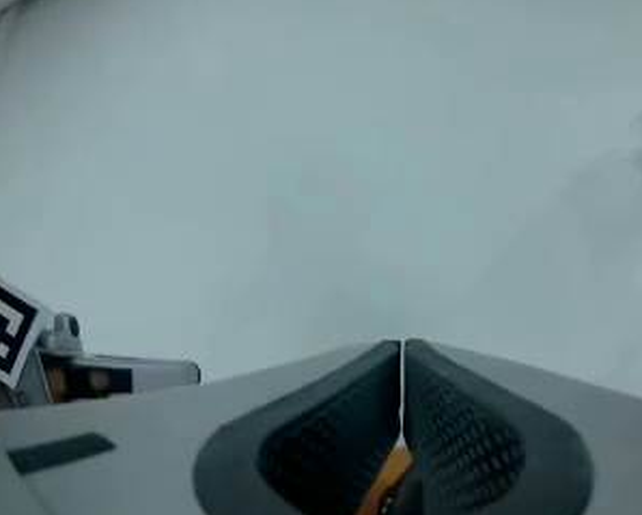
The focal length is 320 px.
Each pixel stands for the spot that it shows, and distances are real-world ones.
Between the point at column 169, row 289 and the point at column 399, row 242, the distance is 67 centimetres.
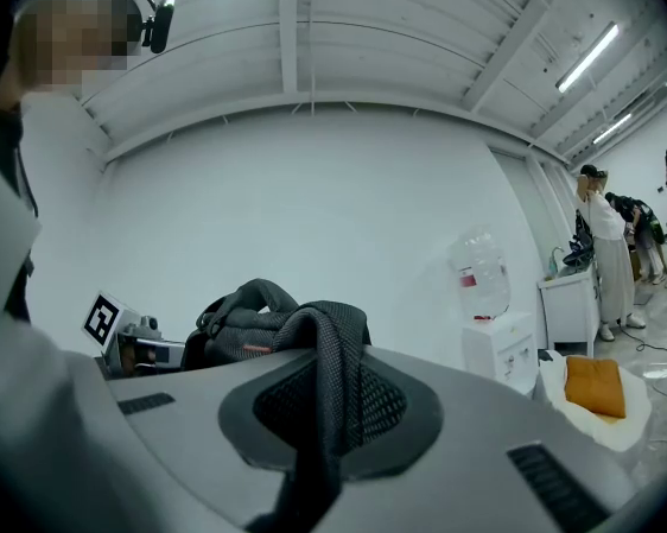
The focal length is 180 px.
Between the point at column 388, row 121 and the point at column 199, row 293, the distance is 200 centimetres.
